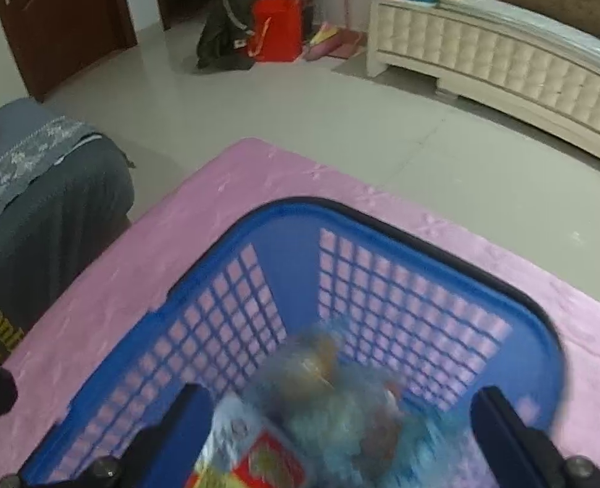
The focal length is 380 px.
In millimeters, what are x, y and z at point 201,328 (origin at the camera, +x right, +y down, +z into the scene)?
(-54, 44, 196)

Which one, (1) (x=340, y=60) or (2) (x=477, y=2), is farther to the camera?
(1) (x=340, y=60)

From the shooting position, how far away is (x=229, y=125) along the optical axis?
135.1 cm

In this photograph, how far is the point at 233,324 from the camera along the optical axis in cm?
21.8

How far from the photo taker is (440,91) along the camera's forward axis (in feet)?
4.536

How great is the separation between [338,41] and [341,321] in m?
1.864

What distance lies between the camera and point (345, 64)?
5.337 ft

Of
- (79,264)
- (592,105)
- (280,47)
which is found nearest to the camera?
(79,264)

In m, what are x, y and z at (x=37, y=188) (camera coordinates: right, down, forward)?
(-0.439, -0.105, 0.516)

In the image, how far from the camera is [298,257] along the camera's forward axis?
0.223 metres

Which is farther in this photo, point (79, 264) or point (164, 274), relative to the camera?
point (79, 264)

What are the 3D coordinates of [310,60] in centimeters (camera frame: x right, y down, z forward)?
(3.1, -88.9, 168.5)

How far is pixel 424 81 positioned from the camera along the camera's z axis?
146.9cm

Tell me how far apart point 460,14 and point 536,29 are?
10.81 inches

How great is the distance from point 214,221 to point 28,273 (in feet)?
1.263

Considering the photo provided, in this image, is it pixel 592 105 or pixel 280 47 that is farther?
pixel 280 47

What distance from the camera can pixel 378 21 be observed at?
1.316m

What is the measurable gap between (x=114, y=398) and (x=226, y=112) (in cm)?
141.3

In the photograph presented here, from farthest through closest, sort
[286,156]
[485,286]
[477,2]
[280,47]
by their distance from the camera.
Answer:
[280,47] > [477,2] > [286,156] > [485,286]

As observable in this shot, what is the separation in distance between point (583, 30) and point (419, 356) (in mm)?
1662

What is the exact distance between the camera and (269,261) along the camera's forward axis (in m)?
0.218

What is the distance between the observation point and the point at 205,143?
50.92 inches

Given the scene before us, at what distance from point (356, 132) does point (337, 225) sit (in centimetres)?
111.7
